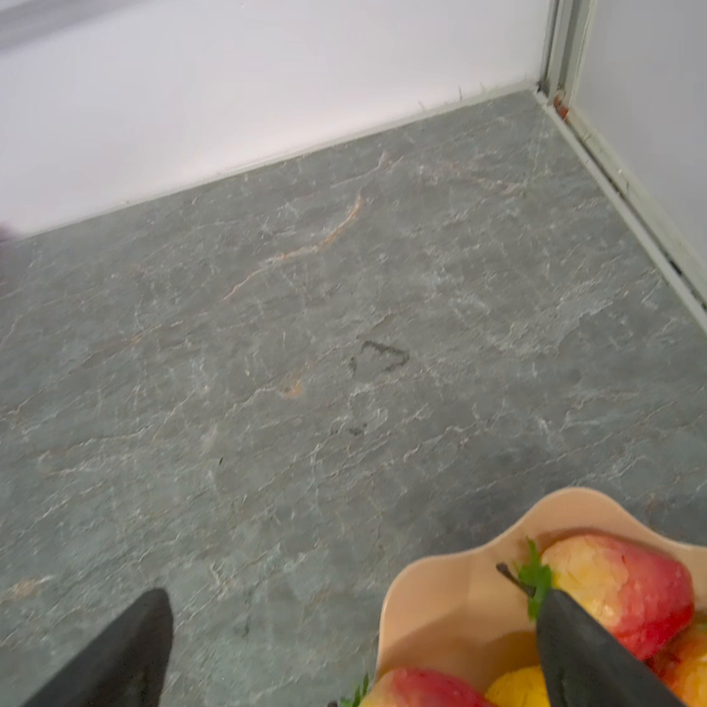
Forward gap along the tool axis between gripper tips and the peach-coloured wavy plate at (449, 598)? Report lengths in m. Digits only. 0.087
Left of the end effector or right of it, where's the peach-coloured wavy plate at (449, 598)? right
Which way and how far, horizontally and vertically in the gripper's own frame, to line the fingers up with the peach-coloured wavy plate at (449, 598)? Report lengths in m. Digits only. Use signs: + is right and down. (0.052, 0.112)
